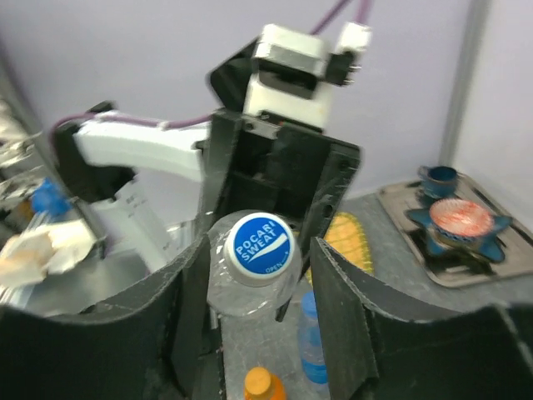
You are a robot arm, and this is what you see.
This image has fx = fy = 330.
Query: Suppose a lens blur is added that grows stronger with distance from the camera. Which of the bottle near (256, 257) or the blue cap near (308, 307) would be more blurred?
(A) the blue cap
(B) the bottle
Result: (A) the blue cap
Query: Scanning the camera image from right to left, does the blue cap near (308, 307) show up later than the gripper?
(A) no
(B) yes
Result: (A) no
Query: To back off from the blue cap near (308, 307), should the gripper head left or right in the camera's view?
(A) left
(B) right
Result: (A) left
